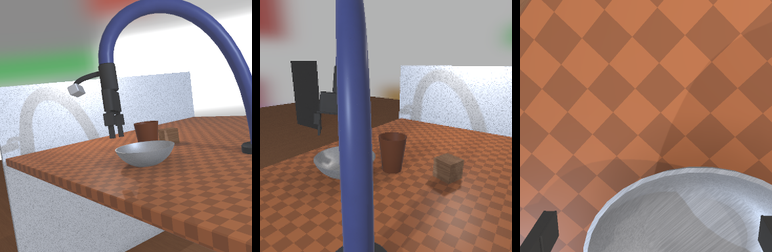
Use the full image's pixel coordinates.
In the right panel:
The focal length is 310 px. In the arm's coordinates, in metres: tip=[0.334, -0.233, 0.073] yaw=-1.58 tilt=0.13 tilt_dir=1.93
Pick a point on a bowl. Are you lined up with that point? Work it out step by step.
Bowl: pixel (694, 232)
Where the gripper would land: (668, 175)
Gap right in the picture ≈ 0.019 m
Gap up in the picture ≈ -0.064 m
Picture right, in the arm's axes = (cos(yaw), sin(yaw)) = (cos(-1.58), sin(-1.58)) = (-0.009, -1.000)
Picture up, in the arm's axes = (-sin(yaw), cos(yaw)) = (1.000, -0.009)
Move = gap right · picture right + gap up · picture up = 0.019 · (-0.009, -1.000) + (-0.064) · (1.000, -0.009) = (-0.064, -0.018) m
Goal = tip + move = (0.334, -0.233) + (-0.064, -0.018) = (0.270, -0.251) m
Length of the move = √((-0.064)² + (-0.018)²) = 0.066 m
Lined up (within 0.02 m)? 0.066 ≥ 0.02, so no
